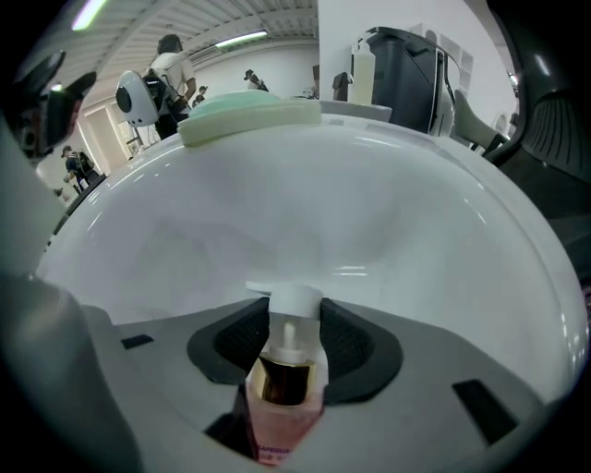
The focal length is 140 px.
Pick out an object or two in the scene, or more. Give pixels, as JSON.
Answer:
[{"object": "basin", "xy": [416, 232]}]

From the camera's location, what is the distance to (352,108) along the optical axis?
335 mm

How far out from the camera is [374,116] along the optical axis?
0.340m
